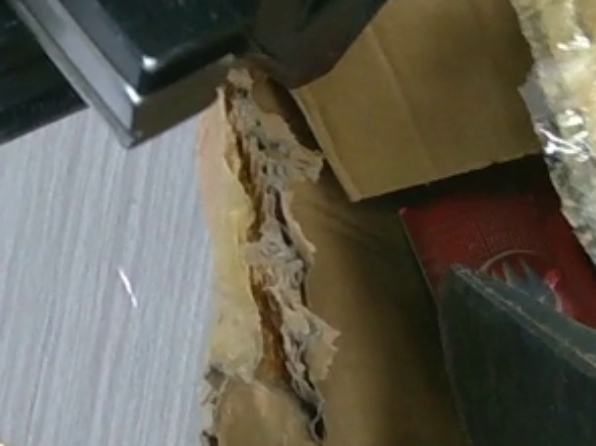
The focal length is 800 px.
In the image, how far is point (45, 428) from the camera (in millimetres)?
439

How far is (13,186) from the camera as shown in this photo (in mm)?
468

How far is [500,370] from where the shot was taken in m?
0.125

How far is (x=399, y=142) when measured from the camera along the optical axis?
20.1 cm

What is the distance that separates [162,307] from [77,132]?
119 mm

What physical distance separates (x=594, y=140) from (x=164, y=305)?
286 mm

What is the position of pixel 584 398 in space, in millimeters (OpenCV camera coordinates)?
(33, 21, 97)

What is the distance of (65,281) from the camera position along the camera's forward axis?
0.444 m

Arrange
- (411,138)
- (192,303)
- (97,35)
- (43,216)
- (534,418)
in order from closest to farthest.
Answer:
1. (97,35)
2. (534,418)
3. (411,138)
4. (192,303)
5. (43,216)

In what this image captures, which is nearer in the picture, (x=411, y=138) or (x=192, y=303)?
(x=411, y=138)

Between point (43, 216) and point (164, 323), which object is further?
point (43, 216)

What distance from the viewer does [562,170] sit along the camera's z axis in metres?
0.170

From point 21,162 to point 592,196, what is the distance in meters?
0.379

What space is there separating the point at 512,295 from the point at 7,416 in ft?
1.293

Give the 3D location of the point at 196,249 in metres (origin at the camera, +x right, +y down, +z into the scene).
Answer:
(-0.053, 0.013, 0.410)

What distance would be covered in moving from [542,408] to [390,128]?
4.04 inches

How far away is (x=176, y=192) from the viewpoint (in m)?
0.418

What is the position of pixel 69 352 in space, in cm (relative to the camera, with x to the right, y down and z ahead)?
(-12.8, 7.2, 43.7)

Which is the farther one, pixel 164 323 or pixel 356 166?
pixel 164 323

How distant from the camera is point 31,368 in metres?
0.448

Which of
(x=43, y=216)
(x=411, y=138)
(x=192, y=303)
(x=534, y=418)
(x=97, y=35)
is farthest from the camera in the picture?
(x=43, y=216)

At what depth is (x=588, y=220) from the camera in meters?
0.167
